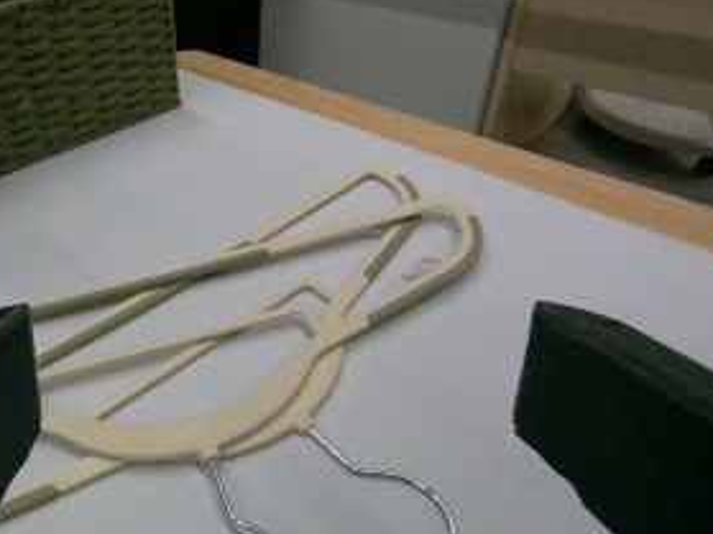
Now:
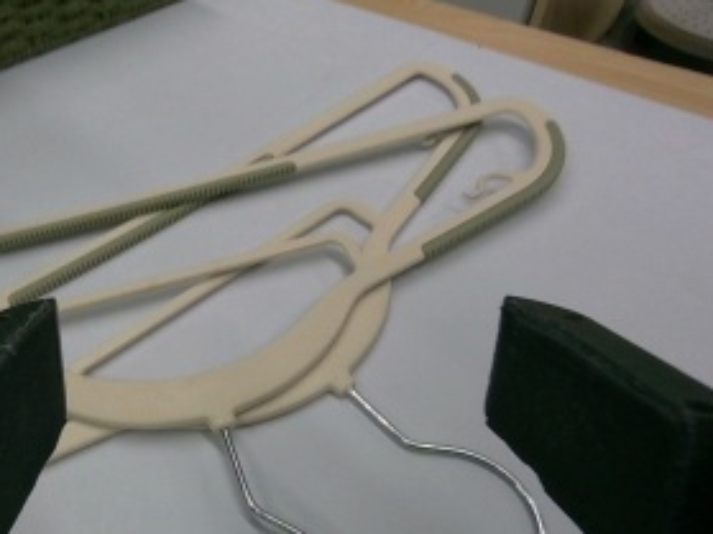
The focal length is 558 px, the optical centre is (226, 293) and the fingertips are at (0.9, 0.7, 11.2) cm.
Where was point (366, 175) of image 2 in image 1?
[326, 258]
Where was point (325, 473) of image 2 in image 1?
[291, 493]
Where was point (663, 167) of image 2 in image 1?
[561, 252]
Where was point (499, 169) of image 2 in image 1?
[432, 254]
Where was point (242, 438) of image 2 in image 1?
[226, 468]
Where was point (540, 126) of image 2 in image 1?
[464, 219]
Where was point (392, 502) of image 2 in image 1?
[341, 514]
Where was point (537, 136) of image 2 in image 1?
[462, 227]
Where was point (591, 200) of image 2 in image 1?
[503, 278]
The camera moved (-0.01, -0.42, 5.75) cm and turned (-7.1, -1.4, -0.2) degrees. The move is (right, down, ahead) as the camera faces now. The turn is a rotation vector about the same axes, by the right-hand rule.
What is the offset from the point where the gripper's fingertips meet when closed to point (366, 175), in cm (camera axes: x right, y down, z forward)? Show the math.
Match in image 1: (326, 258)
Lens distortion: small
Without the rotation = (326, 258) rotated by (7.1, 1.4, 0.2) degrees = (342, 188)
Shift in x = 342 − 366 = -24 px
Pixels from centre = 342 − 226 = 116 px
Depth = (focal length × move right − pixels from centre × move ahead) / shift = (558 × (-0.01) − 116 × 5.75) / (-24) = (-5.58 − 667) / (-24) = -672.58 / (-24) = 28.0 cm
Right of the camera = (x − centre x) × depth / focal length = (366 − 226) × 28.0 / 558 = 7.0 cm
Down from the camera = (y − centre y) × depth / focal length = (175 − 293) × 28.0 / 558 = -5.9 cm
Offset = (right, down, depth) − fingertips = (7.0, -5.9, 28.0) − (0.9, 0.7, 11.2) = (6.1, -6.6, 16.8) cm
If I closed now, would that point be between the fingertips? no
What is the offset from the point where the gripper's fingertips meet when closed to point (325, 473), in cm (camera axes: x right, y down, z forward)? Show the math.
Match in image 1: (291, 493)
Lens distortion: small
Without the rotation = (291, 493) rotated by (7.1, 1.4, 0.2) degrees = (302, 419)
Shift in y = 419 − 473 = -54 px
Pixels from centre = 419 − 293 = 126 px
Depth = (focal length × move down − pixels from centre × move ahead) / shift = (558 × (-0.42) − 126 × 5.75) / (-54) = (-234.36 − 724.5) / (-54) = -958.86 / (-54) = 17.8 cm
Right of the camera = (x − centre x) × depth / focal length = (325 − 226) × 17.8 / 558 = 3.2 cm
Down from the camera = (y − centre y) × depth / focal length = (473 − 293) × 17.8 / 558 = 5.7 cm
Offset = (right, down, depth) − fingertips = (3.2, 5.7, 17.8) − (0.9, 0.7, 11.2) = (2.3, 5.0, 6.6) cm
If I closed now, would that point be between the fingertips? no
